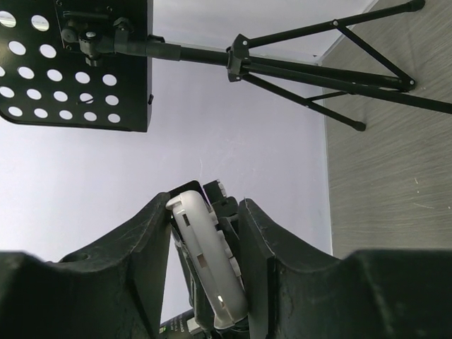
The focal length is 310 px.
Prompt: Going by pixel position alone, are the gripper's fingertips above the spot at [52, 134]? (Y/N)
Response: N

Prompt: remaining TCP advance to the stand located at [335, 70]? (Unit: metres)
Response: 0.319 metres

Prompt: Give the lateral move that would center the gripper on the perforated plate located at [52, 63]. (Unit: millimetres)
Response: 247 millimetres left

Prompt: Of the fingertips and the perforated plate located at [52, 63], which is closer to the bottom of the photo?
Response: the fingertips

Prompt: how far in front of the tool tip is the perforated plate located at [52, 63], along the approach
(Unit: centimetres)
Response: 34.6 centimetres

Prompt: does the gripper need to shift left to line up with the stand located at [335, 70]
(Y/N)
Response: N

